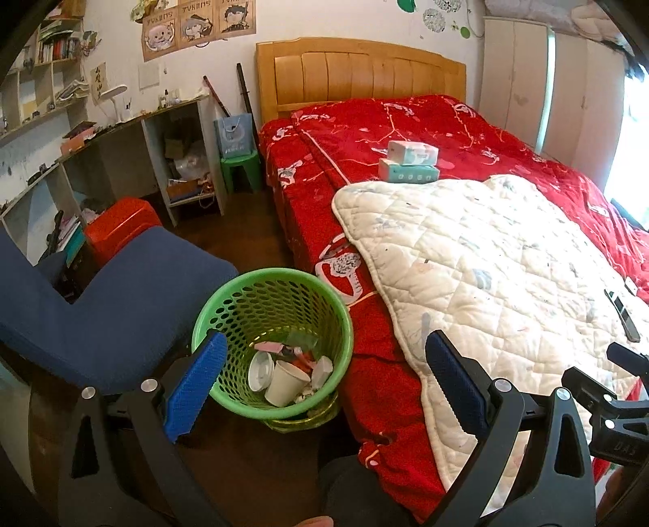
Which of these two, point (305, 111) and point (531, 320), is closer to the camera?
point (531, 320)

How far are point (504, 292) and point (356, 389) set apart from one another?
0.888 ft

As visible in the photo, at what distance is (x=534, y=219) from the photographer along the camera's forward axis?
0.512 m

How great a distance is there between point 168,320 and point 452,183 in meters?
0.764

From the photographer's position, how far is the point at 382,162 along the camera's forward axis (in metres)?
0.653

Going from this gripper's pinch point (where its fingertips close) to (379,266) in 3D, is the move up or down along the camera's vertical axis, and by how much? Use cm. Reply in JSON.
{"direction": "up", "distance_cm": 2.7}

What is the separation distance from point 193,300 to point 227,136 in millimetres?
1394

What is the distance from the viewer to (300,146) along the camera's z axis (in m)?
1.013

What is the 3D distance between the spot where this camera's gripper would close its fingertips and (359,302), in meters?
0.281

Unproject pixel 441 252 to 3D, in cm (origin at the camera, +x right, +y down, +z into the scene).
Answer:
(18.3, -1.6, 37.0)

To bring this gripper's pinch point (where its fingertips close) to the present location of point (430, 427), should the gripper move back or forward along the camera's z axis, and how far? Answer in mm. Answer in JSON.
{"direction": "forward", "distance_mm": 91}

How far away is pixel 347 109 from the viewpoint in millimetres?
1293

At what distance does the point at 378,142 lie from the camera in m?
0.928

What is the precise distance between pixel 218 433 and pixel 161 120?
172.3 centimetres

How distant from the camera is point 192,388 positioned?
0.076 metres

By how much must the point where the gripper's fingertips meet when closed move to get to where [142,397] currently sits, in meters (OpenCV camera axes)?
(-0.061, 0.010, -0.074)

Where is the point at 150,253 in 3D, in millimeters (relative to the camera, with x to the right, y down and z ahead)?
(-472, -22, 549)

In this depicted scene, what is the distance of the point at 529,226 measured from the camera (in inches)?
18.63

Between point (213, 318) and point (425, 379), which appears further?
point (213, 318)

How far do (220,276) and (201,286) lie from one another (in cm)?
4.9

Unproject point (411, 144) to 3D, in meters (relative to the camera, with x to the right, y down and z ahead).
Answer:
(0.224, -0.311, 0.585)

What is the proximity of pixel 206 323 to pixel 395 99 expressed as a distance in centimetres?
177.7

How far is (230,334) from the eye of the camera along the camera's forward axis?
475 millimetres

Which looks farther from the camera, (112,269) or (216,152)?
(216,152)

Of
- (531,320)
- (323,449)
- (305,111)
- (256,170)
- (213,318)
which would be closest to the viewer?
(531,320)

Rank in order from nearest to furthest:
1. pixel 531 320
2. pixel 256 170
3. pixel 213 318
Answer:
pixel 531 320 < pixel 213 318 < pixel 256 170

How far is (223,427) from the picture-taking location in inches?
24.14
